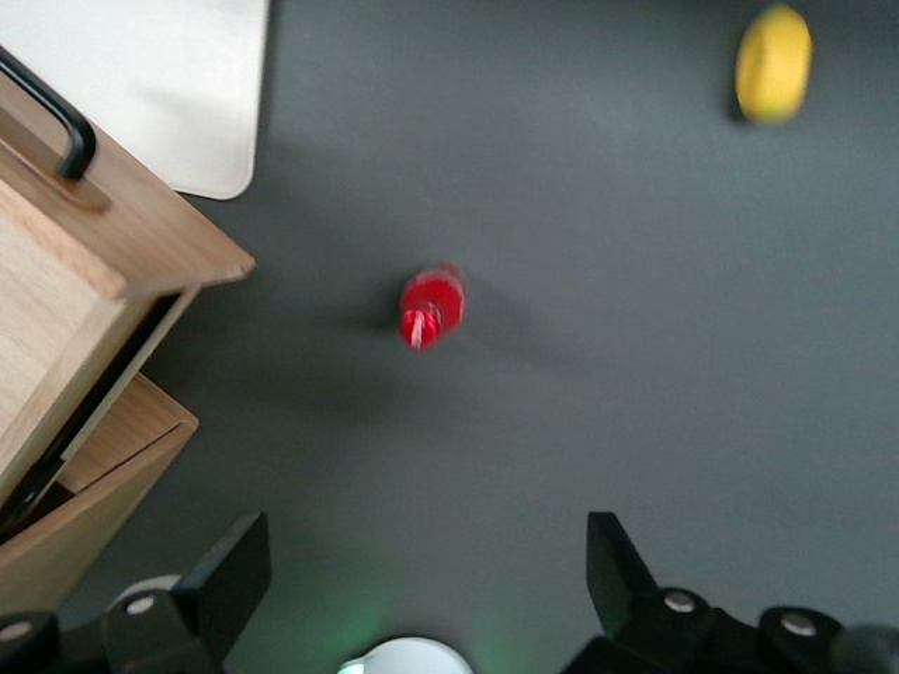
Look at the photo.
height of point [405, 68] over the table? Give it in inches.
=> Approx. 0 inches.
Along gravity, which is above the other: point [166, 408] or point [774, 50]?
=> Point [774, 50].
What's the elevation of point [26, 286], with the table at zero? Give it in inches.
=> Approx. 10 inches.
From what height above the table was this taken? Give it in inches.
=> Approx. 22 inches.
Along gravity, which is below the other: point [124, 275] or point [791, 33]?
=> Point [791, 33].
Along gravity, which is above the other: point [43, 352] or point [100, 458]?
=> Point [43, 352].
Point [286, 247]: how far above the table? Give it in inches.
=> Approx. 0 inches.
